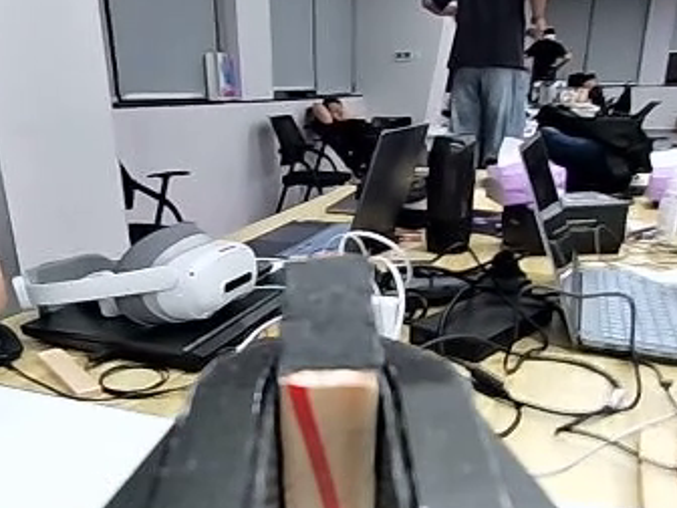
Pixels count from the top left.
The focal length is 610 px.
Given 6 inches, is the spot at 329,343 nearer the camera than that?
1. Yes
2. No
1
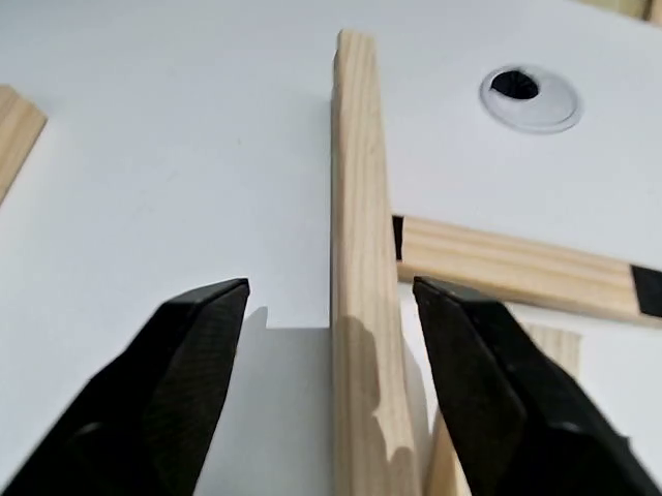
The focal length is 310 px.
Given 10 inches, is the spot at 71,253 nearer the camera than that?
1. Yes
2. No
1
